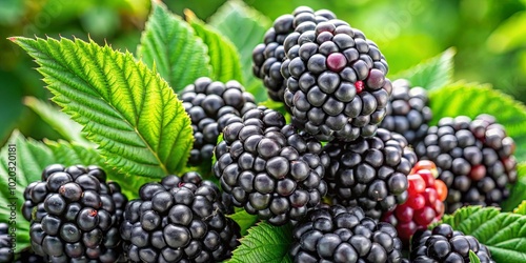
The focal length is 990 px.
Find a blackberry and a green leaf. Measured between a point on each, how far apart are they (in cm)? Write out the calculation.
Blackberry: pixel (335, 81), depth: about 18.9 cm
Green leaf: pixel (117, 104), depth: about 20.5 cm
Difference across the image: about 4.4 cm
Depth difference = 20.5 - 18.9 = 1.6 cm
Total distance = sqrt(difference across the image^2 + depth difference^2) = sqrt(4.4^2 + 1.6^2) = 4.7 cm
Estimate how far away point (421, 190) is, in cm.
21.3
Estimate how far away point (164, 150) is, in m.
0.213
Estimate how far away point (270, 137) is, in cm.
19.2
